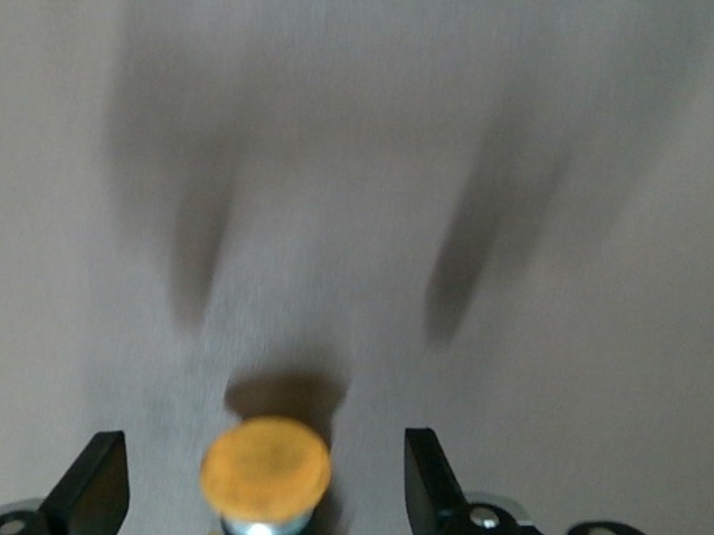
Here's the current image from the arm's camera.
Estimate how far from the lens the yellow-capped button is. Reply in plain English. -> It's about 17.3 cm away.
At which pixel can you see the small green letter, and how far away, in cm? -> I don't see the small green letter anywhere in the frame.
